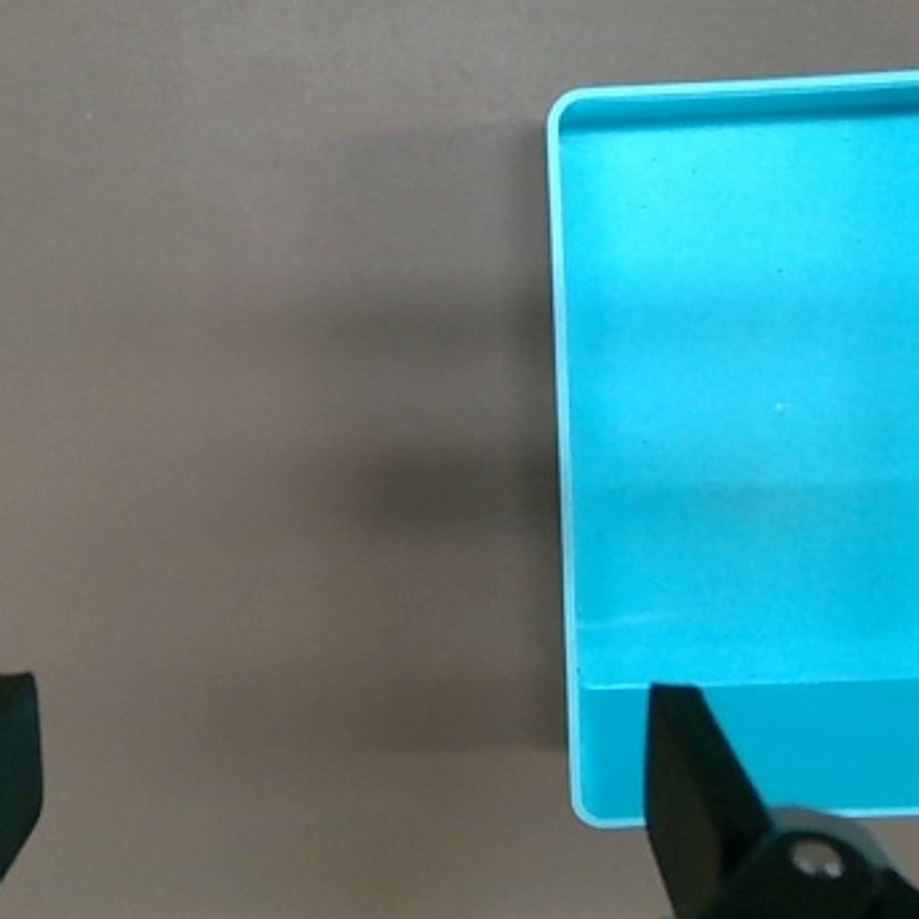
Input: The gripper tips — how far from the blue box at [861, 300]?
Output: 42.3 cm
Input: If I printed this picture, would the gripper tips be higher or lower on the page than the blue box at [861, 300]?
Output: lower
